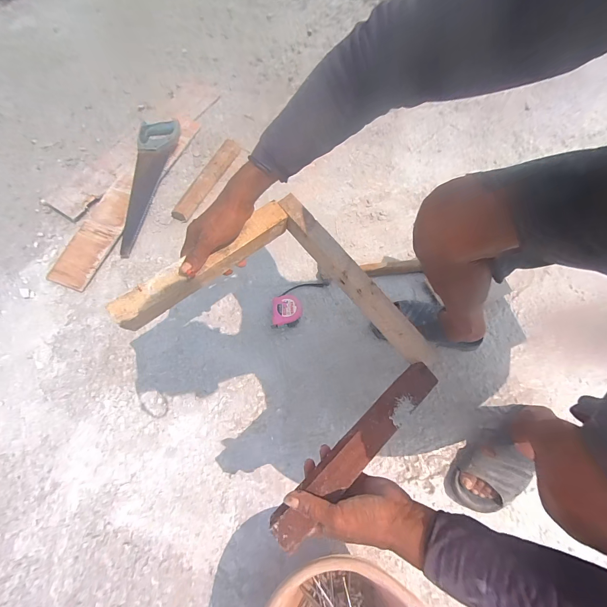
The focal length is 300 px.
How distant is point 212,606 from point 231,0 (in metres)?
2.47

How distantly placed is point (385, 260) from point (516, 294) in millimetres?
372

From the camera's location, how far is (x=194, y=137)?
1125 mm

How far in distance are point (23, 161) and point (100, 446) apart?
111.5 cm

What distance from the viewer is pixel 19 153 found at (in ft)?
3.73

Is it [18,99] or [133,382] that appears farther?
[18,99]

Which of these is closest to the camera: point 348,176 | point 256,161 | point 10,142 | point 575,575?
point 575,575

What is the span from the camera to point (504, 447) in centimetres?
62.7

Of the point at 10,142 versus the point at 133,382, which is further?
the point at 10,142

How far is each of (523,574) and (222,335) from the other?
684mm

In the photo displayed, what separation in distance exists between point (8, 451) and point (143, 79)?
4.751 ft

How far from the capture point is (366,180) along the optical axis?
40.81 inches

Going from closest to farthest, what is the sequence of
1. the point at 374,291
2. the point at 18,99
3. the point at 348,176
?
the point at 374,291 < the point at 348,176 < the point at 18,99

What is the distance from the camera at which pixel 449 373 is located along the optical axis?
2.375 ft

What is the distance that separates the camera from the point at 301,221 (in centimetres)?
45.1

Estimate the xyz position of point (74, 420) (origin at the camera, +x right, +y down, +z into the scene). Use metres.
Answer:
(-0.550, 0.282, 0.720)

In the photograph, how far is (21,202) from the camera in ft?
3.38

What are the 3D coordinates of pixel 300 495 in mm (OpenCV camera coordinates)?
(-3, 220, 342)

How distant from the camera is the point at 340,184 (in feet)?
3.36

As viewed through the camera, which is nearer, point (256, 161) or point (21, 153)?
point (256, 161)

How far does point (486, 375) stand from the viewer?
74.2 cm

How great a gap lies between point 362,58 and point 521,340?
2.567 feet

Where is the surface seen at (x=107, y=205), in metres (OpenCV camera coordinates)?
(-0.648, -0.325, 0.993)
